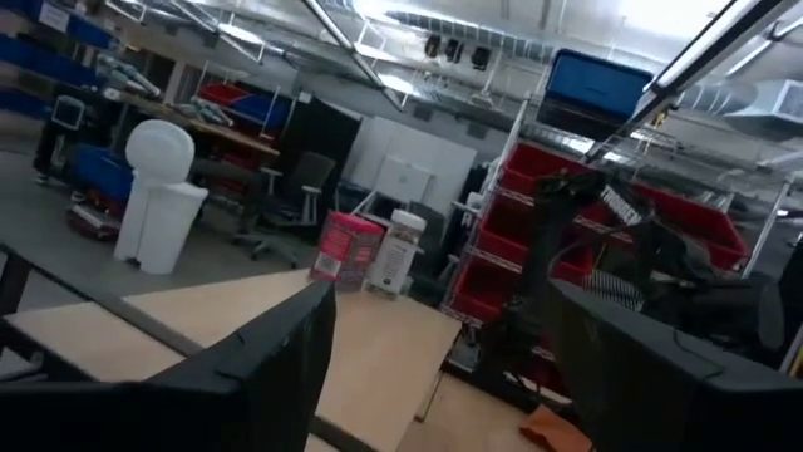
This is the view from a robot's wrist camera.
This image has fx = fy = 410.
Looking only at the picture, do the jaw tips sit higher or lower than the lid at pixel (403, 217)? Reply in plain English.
The jaw tips are lower in the picture.
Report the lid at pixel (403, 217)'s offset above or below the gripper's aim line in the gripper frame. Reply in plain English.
Shift 10.3 centimetres down.
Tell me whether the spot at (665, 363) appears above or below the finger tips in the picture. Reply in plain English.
The spot at (665, 363) appears below the finger tips in the picture.
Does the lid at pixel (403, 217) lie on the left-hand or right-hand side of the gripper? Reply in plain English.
Left, no doubt.
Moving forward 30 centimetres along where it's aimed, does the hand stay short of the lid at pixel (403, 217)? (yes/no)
yes
